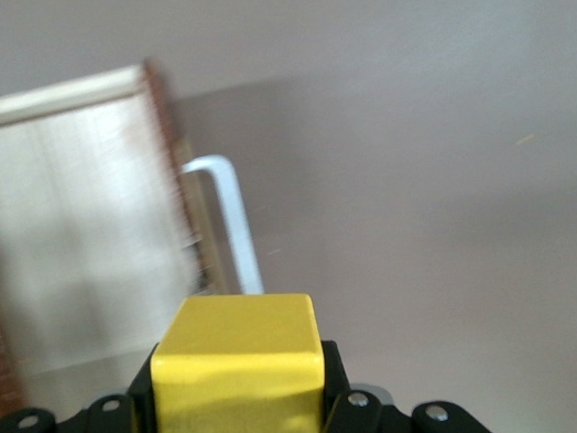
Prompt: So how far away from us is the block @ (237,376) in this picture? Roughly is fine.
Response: It's roughly 0.12 m from the lens.

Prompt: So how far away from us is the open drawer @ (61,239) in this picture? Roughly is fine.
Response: It's roughly 0.38 m from the lens.

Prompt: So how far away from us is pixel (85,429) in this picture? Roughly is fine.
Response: It's roughly 0.11 m from the lens.

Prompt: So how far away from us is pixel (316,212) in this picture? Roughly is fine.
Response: It's roughly 0.50 m from the lens.

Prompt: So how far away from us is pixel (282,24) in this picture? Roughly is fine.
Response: It's roughly 0.46 m from the lens.

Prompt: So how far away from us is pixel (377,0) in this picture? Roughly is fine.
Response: It's roughly 0.46 m from the lens.

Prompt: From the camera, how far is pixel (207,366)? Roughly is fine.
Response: Somewhere near 0.12 m.

